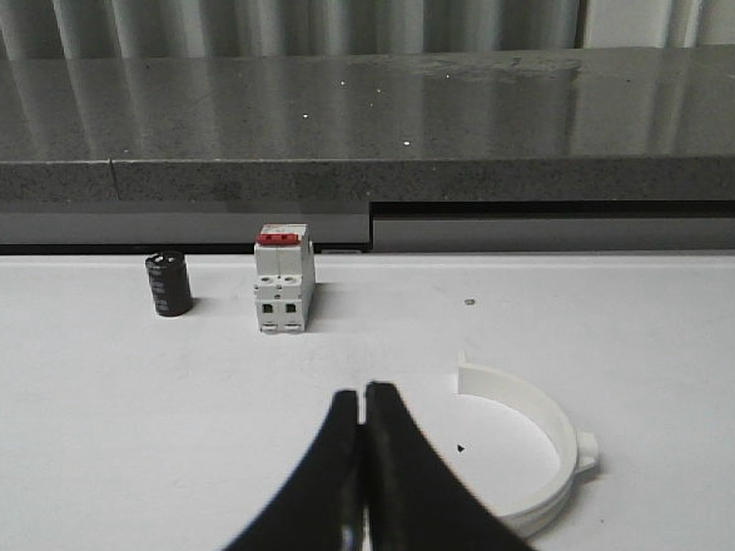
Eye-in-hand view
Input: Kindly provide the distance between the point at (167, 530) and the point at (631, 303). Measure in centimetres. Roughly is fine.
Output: 38
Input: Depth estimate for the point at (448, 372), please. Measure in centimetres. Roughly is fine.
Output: 43
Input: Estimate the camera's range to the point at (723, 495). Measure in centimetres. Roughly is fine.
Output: 33
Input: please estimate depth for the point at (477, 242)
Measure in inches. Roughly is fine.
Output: 23
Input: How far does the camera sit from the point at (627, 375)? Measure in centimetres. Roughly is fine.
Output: 42
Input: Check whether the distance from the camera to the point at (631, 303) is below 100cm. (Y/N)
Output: Y
